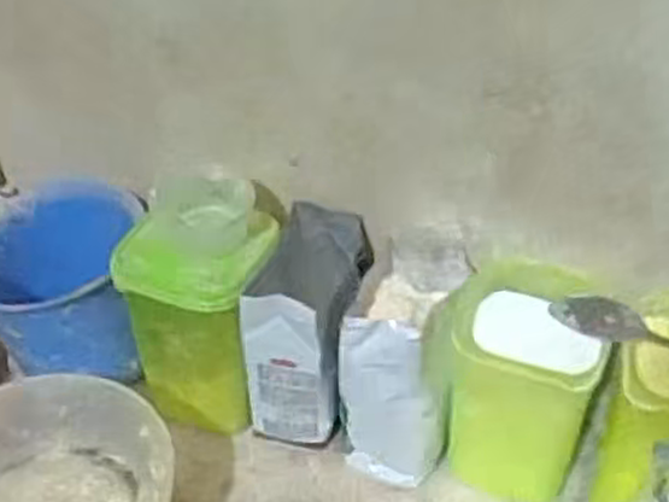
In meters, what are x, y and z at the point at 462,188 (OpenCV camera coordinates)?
(0.085, -0.041, 0.617)

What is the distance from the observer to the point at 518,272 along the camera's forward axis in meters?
0.62

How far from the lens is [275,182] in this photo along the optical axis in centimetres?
65.5

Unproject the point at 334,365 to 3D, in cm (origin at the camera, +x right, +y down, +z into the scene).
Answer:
(0.0, 7.6, 62.4)

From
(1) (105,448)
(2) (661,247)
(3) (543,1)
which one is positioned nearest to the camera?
(3) (543,1)

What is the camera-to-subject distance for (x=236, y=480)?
26.58 inches

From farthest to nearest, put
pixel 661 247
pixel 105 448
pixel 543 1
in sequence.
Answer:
pixel 105 448, pixel 661 247, pixel 543 1

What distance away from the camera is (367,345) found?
0.59 meters

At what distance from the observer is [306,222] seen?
2.198 ft

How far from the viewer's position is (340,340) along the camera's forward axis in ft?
1.97

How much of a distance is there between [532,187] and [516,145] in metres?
0.03

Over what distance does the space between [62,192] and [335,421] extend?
281 mm

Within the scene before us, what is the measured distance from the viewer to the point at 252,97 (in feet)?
2.04

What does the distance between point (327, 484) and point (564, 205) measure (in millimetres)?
263

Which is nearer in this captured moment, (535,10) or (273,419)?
(535,10)

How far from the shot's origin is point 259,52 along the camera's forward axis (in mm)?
602

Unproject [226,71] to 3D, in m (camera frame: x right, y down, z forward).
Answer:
(-0.071, -0.118, 0.614)

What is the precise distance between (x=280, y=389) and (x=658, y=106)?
314 mm

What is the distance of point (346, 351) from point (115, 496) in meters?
0.18

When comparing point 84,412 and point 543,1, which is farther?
point 84,412

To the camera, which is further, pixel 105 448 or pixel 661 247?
pixel 105 448

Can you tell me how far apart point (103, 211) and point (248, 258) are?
0.562ft

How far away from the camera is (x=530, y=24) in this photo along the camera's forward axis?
53.1cm
